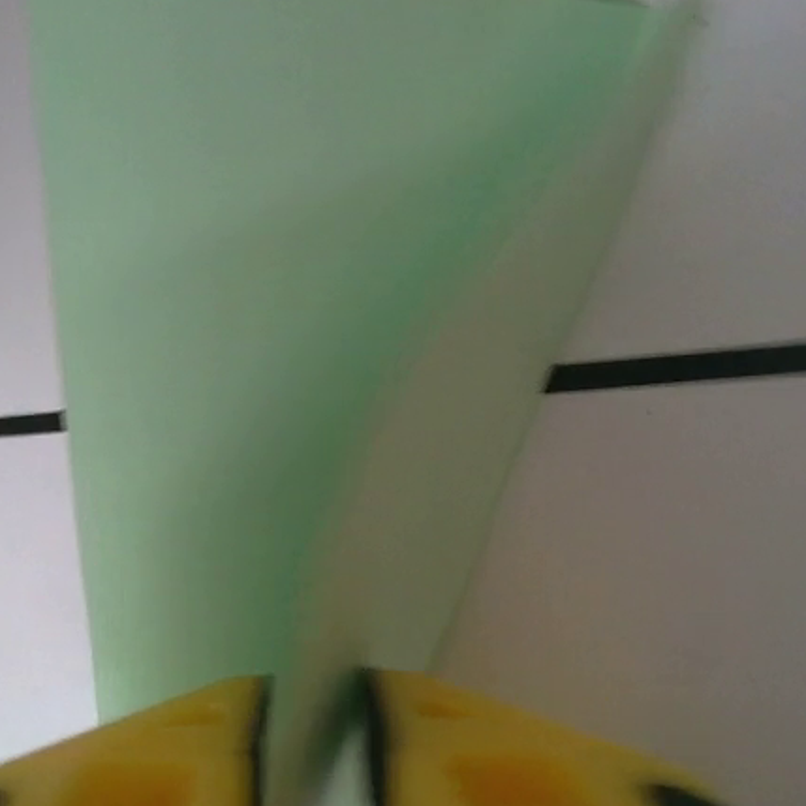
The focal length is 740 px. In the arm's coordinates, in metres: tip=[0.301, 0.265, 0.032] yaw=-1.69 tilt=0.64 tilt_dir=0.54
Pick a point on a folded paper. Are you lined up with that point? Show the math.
Folded paper: at (267, 318)
Where the gripper would land, going straight down: (374, 671)
Error right in the image ≈ -0.016 m
Error up in the image ≈ 0.055 m
Image right, in the arm's axes = (cos(yaw), sin(yaw)) = (cos(-1.69), sin(-1.69)) = (-0.119, -0.993)
Image up, in the arm's axes = (-sin(yaw), cos(yaw)) = (0.993, -0.119)
Move = error right · image right + error up · image up = -0.016 · (-0.119, -0.993) + 0.055 · (0.993, -0.119) = (0.057, 0.009) m
Target = tip + move = (0.301, 0.265) + (0.057, 0.009) = (0.358, 0.274) m
Distance to move = √(0.057² + 0.009²) = 0.058 m
Lined up (within 0.02 m)? 0.058 ≥ 0.02, so no
